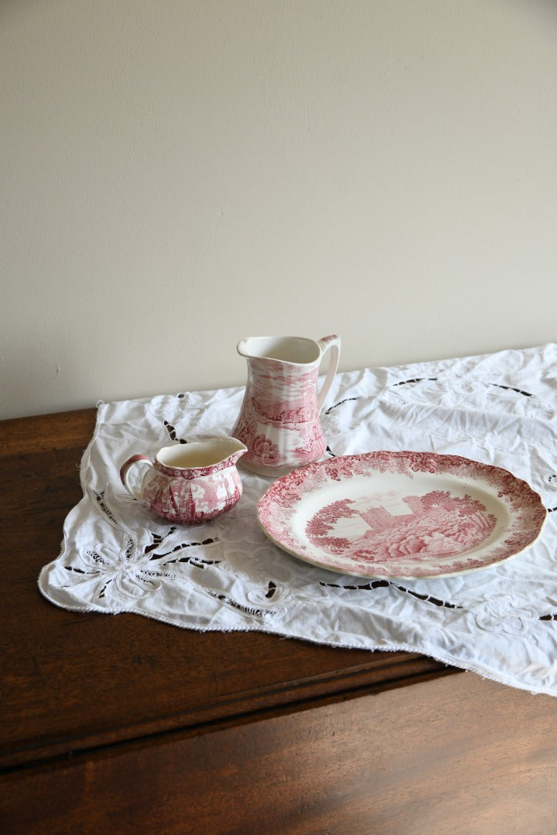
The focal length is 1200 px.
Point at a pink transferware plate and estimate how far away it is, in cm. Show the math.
Position in the image: (402, 514)
Edge pixels: (257, 512), (545, 517)
Size in the image = sqrt((545 - 257)**2 + (517 - 512)**2) = 288 px
Physical size ~ 28.1 cm
Depth = focal length * physical size / size in the image = 1200 * 28.1 / 288 = 117.1 cm
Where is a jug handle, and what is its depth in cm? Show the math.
Position in the image: (333, 364)
Edge pixels: (318, 414), (333, 333)
Size in the image = sqrt((333 - 318)**2 + (414 - 333)**2) = 82 px
Physical size ~ 8.8 cm
Depth = focal length * physical size / size in the image = 1200 * 8.8 / 82 = 128.8 cm
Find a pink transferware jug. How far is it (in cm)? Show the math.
Position in the image: (283, 402)
Edge pixels: (271, 475), (295, 336)
Size in the image = sqrt((295 - 271)**2 + (475 - 336)**2) = 141 px
Physical size ~ 14.7 cm
Depth = focal length * physical size / size in the image = 1200 * 14.7 / 141 = 125.1 cm
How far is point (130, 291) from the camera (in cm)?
146.9
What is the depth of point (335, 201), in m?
1.502
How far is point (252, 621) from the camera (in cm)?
104.2
